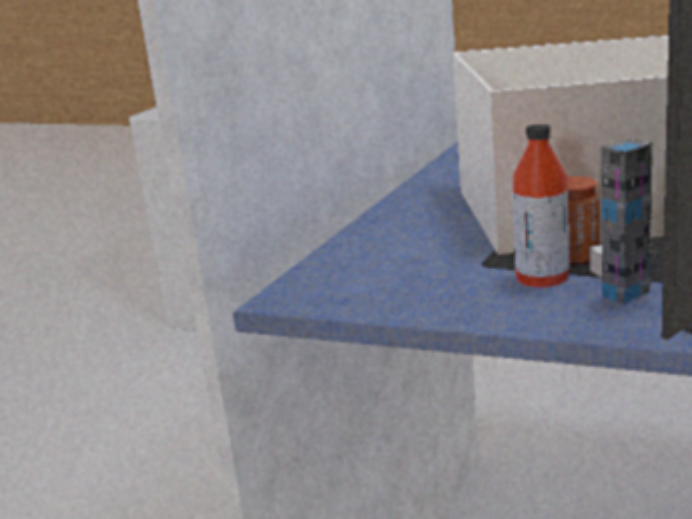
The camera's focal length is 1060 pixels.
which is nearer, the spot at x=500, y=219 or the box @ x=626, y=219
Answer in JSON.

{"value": "box @ x=626, y=219"}

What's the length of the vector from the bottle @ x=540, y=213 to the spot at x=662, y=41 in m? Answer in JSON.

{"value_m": 0.54}

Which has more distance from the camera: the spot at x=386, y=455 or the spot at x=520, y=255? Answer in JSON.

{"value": "spot at x=386, y=455"}

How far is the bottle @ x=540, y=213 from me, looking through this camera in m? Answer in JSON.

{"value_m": 1.26}

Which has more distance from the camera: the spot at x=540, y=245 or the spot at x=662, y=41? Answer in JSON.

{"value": "spot at x=662, y=41"}

